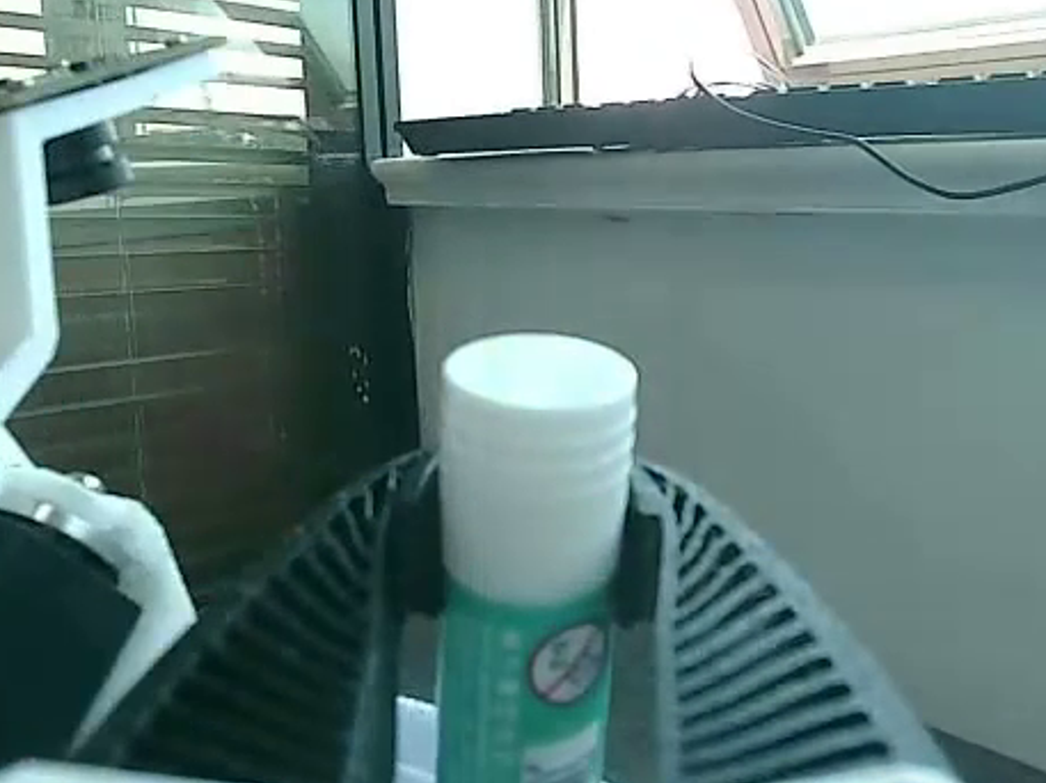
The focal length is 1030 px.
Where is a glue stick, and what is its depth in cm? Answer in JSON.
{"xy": [518, 509], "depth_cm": 10.5}
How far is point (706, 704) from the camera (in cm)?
8.6
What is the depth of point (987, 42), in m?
0.813
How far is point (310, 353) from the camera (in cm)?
71.9
